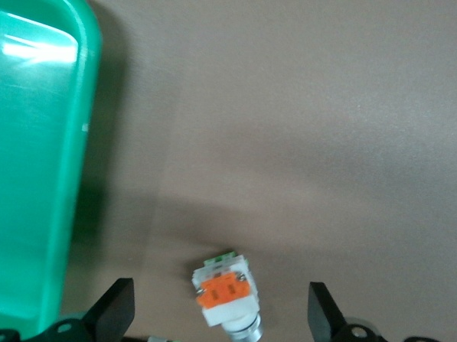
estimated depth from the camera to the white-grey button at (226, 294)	19.3 cm.
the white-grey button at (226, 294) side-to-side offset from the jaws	Right: 0.1 cm.
